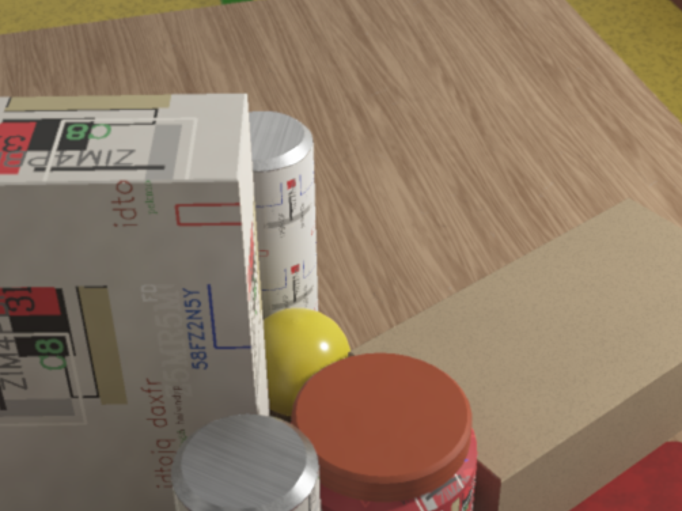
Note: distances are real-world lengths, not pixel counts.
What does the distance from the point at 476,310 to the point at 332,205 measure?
0.658 feet

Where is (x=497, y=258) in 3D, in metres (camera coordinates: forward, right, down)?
(0.733, 0.097, 0.002)

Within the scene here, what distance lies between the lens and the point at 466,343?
1.911 ft

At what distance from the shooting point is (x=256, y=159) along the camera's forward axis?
580 mm

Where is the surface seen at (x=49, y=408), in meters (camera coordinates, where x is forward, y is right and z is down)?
(0.506, -0.124, 0.065)

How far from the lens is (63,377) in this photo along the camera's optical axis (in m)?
0.495

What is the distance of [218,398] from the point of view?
50.4 centimetres

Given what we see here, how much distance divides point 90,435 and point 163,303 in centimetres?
8.5

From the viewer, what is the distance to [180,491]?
0.417m

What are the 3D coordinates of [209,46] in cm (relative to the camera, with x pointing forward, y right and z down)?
(94.9, -10.4, -16.6)

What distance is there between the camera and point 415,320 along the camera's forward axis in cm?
59.6

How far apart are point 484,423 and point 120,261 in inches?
7.36

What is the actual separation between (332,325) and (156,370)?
139mm

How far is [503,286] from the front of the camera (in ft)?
2.023

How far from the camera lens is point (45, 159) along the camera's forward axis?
44.6cm

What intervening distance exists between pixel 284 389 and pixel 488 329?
0.348 feet

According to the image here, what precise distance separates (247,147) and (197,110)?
0.026 metres

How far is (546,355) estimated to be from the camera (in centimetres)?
57.5
